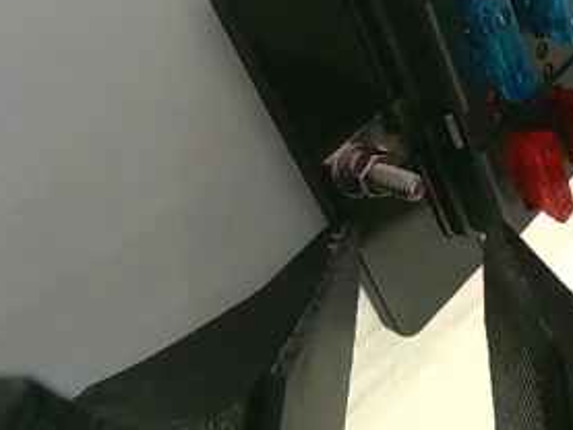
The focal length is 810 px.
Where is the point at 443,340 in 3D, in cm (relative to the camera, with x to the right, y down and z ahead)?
(3.5, 2.8, 18.0)

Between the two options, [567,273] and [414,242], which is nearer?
[414,242]

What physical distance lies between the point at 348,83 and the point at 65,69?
0.153 feet

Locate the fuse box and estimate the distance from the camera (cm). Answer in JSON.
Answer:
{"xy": [451, 40], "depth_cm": 13.2}

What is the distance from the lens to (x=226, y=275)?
14.2cm

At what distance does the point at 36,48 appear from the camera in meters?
0.113

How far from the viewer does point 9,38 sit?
0.363 feet

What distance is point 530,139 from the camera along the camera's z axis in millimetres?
145

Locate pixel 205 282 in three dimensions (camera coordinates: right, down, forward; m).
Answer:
(-0.013, 0.011, 0.140)

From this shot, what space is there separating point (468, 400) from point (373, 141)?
79 mm

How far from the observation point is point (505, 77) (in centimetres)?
13.8

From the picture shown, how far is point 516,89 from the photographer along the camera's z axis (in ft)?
0.465

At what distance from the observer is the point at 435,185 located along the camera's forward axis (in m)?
0.152

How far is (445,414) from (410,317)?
0.116 feet

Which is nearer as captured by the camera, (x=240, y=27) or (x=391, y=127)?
(x=240, y=27)

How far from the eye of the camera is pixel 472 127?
13.8cm

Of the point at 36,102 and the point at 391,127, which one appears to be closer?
the point at 36,102

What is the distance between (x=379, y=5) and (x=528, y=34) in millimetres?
31
